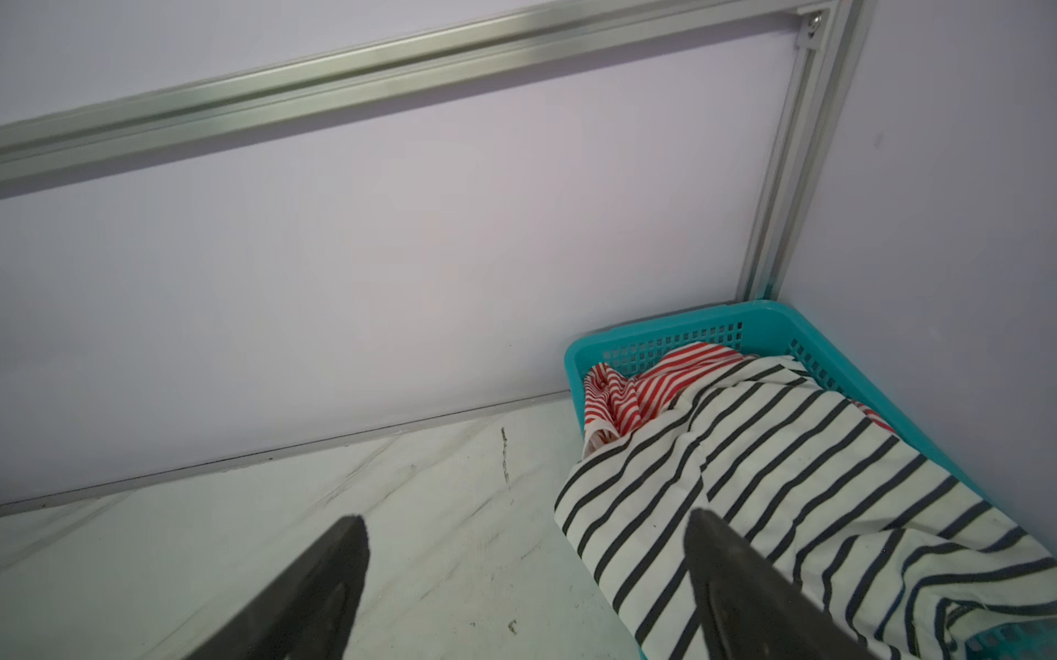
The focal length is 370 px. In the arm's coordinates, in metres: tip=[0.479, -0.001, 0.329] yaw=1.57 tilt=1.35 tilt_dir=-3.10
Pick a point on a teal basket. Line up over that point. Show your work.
Teal basket: pixel (658, 334)
Where the gripper would land: below the picture
Offset right in the picture ≈ 0.125 m
Offset up in the picture ≈ 0.274 m
Picture right, in the arm's axes = (cos(yaw), sin(yaw)) = (cos(1.57), sin(1.57)) = (0.001, 1.000)
Picture up, in the arm's axes = (-sin(yaw), cos(yaw)) = (-1.000, 0.001)
Move = offset right × picture right + offset up × picture up = 0.125 × (0.001, 1.000) + 0.274 × (-1.000, 0.001) = (-0.274, 0.125) m
Goal = tip + move = (0.479, -0.001) + (-0.274, 0.125) = (0.205, 0.124) m
Distance to move = √((-0.274)² + 0.125²) = 0.301 m
Lined up to begin with (within 0.02 m)? 0.301 ≥ 0.02, so no
